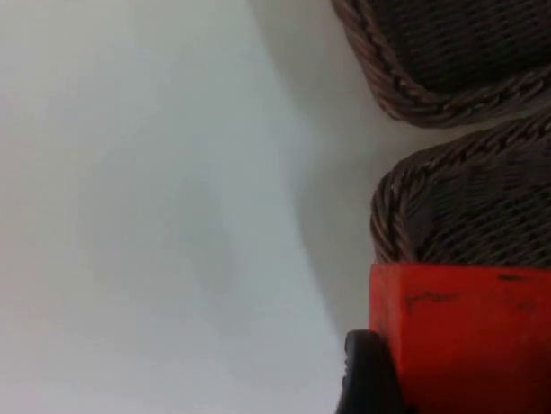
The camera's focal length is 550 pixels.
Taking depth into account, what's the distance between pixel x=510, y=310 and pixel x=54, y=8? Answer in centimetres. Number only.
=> 31.2
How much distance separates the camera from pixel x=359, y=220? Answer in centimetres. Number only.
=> 32.2
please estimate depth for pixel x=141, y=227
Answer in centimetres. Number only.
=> 30.2
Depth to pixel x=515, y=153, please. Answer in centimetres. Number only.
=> 28.2
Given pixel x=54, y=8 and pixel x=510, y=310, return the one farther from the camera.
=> pixel x=54, y=8
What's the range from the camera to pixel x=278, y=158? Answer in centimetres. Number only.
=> 32.3
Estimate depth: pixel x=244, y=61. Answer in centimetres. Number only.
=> 33.4
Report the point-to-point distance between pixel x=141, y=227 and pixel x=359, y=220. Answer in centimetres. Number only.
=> 12.4
